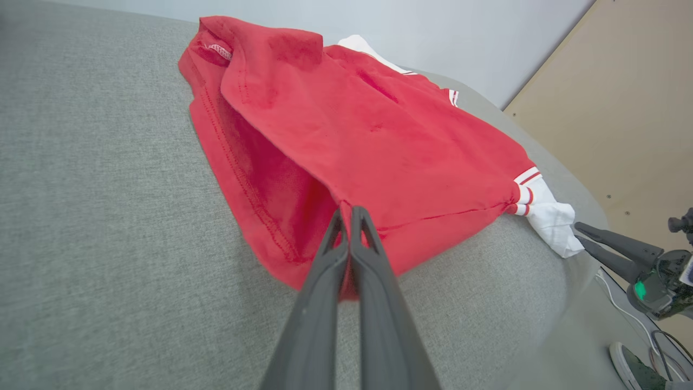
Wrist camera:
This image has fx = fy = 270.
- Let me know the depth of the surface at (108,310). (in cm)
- It's 11 cm away.
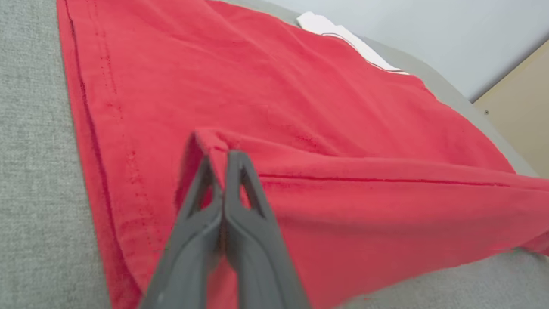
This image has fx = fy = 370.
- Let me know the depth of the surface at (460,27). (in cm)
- It's 89 cm away.
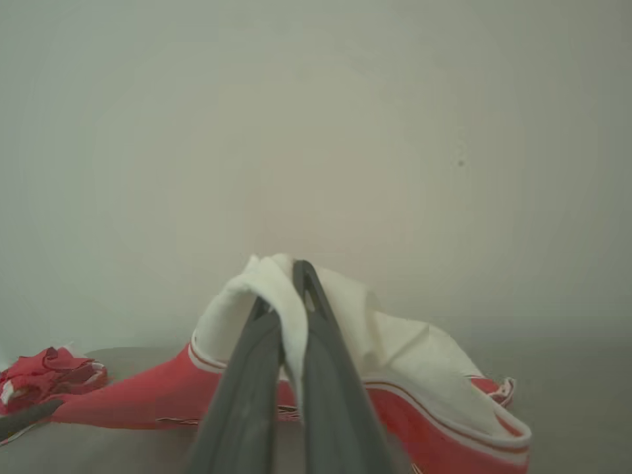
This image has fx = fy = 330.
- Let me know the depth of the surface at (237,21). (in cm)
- It's 44 cm away.
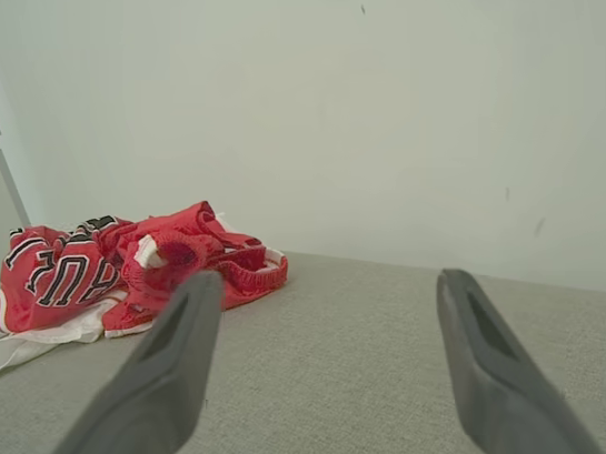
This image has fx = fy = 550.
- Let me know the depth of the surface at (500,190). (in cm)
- It's 57 cm away.
